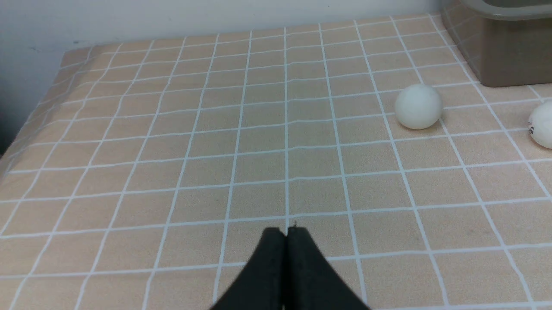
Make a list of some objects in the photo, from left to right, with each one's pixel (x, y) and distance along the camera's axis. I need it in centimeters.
- white ball: [418, 106]; 33.1 cm
- brown plastic bin: [504, 42]; 33.8 cm

